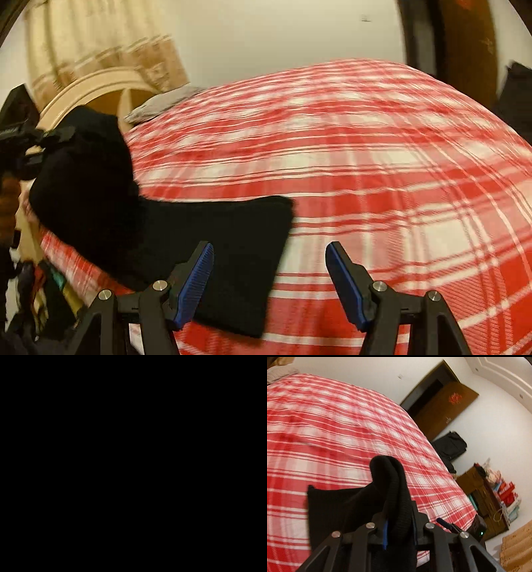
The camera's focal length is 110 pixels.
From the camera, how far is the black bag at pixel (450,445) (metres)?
2.23 metres
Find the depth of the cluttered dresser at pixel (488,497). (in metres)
0.96 metres
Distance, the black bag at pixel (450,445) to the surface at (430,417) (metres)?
1.02 metres
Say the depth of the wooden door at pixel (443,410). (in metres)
2.46 metres
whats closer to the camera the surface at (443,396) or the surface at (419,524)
the surface at (419,524)
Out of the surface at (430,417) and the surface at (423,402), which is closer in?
the surface at (430,417)
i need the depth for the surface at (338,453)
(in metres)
0.32 metres
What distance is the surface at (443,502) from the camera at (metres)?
0.46 metres
